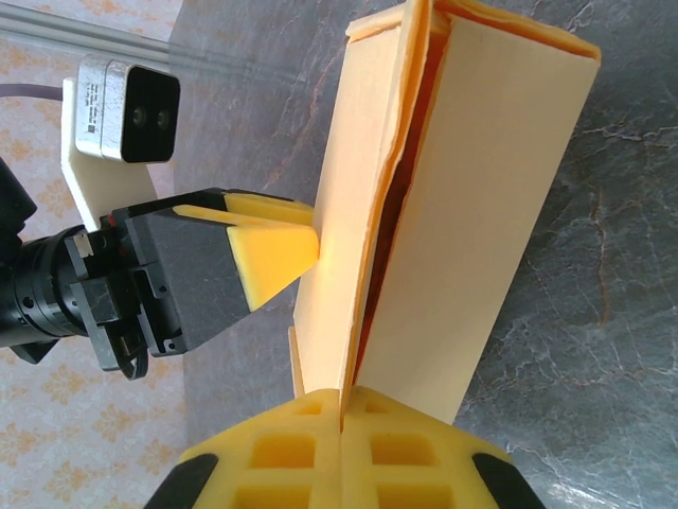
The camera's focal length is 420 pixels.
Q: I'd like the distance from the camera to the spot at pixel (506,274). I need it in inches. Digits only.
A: 4
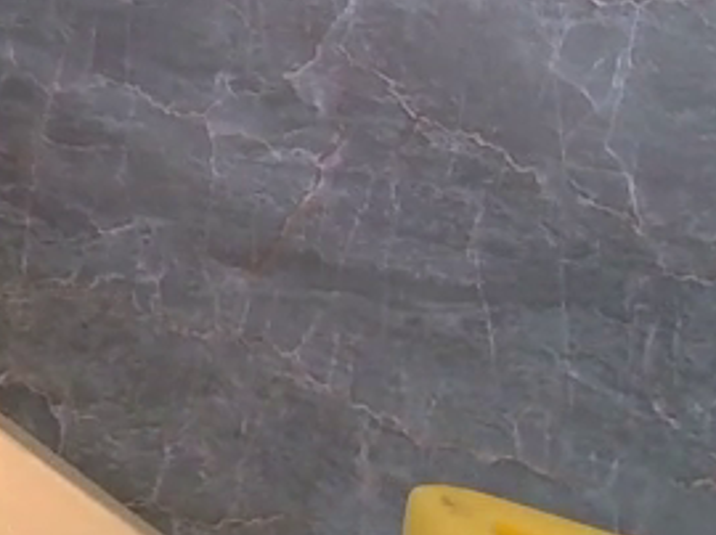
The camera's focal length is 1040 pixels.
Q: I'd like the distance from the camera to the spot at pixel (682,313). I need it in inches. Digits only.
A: 10
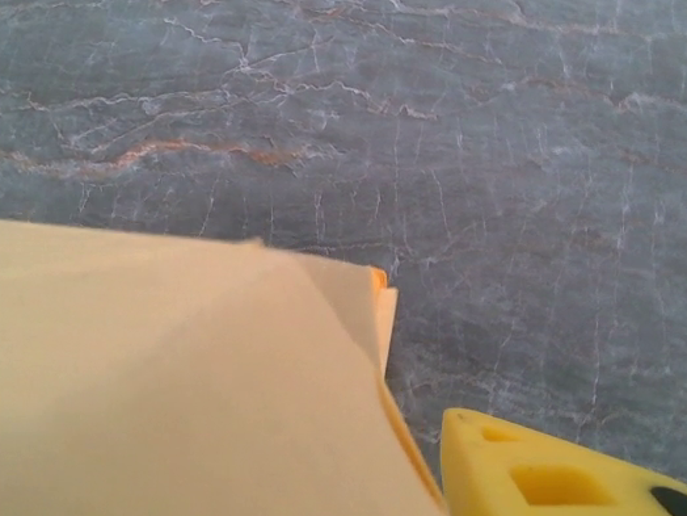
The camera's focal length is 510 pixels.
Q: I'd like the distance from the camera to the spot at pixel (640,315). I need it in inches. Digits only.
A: 7
